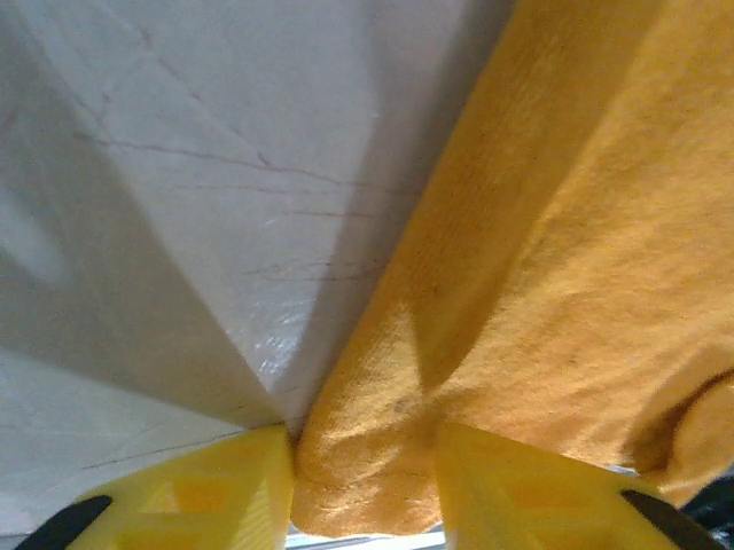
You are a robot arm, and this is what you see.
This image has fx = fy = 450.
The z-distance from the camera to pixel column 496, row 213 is 60mm.
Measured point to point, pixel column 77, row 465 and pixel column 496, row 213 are 85mm apart.
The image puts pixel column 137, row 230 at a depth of 49mm.
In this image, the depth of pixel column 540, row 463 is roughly 71mm.
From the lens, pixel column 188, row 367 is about 69mm away.
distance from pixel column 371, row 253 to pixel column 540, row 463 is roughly 44mm
